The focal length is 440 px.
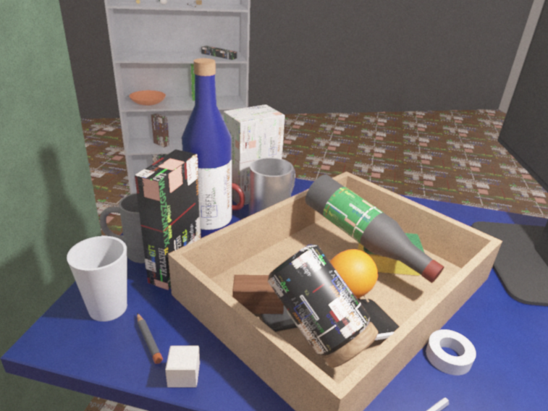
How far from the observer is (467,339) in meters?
0.567

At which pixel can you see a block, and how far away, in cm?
[256,294], 57.8 cm

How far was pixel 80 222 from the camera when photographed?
1119mm

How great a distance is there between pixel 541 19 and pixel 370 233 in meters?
0.526

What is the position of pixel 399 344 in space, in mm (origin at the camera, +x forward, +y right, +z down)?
(490, 142, 156)

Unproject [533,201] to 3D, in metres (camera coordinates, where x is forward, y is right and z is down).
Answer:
(2.543, 1.521, -0.024)

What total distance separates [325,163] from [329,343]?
2.432 meters

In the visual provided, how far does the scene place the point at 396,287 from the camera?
26.44 inches

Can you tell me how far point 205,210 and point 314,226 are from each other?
0.217 metres

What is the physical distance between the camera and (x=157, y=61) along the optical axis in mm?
2049

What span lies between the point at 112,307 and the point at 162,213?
14.1 cm

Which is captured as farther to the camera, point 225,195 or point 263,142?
point 263,142

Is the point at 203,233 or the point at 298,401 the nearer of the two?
the point at 298,401

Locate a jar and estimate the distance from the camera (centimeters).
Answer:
(323, 305), 45.3 centimeters

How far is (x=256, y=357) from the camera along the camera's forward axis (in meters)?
0.514

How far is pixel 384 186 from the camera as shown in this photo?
2.608 meters

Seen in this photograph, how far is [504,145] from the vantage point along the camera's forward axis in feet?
2.911

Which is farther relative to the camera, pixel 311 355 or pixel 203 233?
pixel 203 233

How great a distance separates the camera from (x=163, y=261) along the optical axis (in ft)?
2.030
